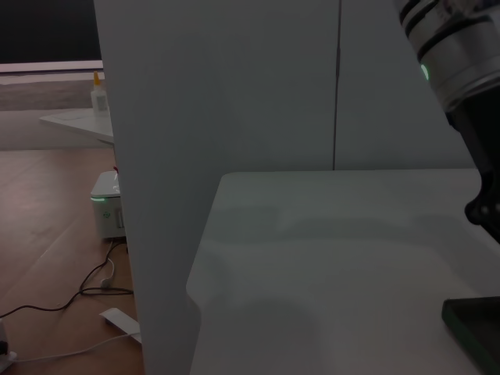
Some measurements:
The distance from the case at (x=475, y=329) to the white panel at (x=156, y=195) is 56.5cm.
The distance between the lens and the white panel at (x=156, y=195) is 81.8cm.
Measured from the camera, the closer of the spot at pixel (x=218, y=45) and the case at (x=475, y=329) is the case at (x=475, y=329).
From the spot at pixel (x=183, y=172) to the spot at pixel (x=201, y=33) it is 22.7cm.
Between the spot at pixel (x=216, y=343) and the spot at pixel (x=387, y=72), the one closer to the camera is the spot at pixel (x=216, y=343).
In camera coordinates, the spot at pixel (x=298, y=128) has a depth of 77.5cm.
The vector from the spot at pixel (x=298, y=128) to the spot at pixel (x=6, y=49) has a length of 374.0cm.
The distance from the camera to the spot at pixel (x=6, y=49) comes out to 375.2cm.
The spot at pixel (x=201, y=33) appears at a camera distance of 70.9cm.
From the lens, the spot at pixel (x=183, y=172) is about 80.2cm away.
